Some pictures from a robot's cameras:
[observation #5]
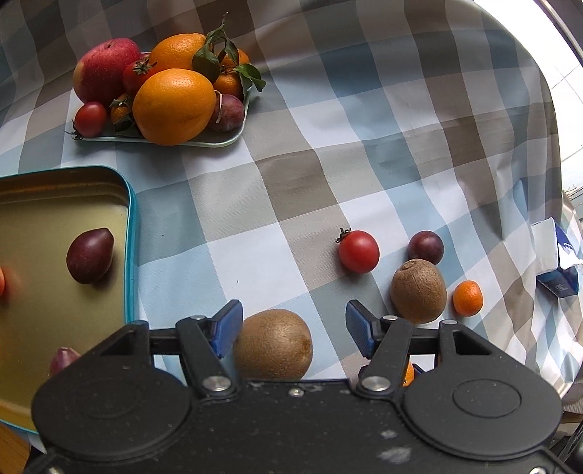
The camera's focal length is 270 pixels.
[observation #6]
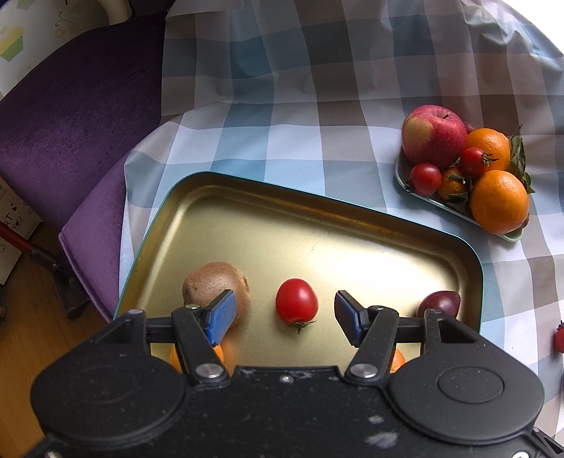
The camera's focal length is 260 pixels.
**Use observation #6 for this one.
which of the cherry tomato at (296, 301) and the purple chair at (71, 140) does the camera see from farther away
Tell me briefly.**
The purple chair, by depth.

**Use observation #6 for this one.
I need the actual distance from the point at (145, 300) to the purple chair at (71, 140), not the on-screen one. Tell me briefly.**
Straight line: 24.7 cm.

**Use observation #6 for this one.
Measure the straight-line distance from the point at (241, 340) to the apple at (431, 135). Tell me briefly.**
Estimated: 26.6 cm.

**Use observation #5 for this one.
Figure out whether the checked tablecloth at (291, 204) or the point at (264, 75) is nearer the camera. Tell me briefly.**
Should be the checked tablecloth at (291, 204).

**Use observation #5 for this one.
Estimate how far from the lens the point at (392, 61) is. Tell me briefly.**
It's roughly 27.7 cm from the lens.

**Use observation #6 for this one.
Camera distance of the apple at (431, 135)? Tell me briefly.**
It's roughly 22.5 cm from the lens.

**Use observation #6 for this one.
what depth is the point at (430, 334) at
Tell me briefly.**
Roughly 7.4 cm.

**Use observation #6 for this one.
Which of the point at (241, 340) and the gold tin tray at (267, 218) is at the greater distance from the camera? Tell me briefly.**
The gold tin tray at (267, 218), by depth.

